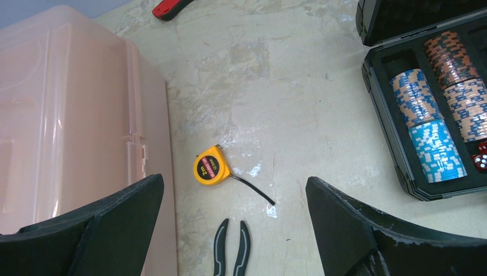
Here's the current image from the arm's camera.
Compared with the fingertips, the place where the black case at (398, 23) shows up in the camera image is higher.
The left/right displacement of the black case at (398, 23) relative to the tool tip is 21 cm right.
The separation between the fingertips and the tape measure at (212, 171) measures 26 cm.
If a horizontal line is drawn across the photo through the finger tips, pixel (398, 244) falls below it.
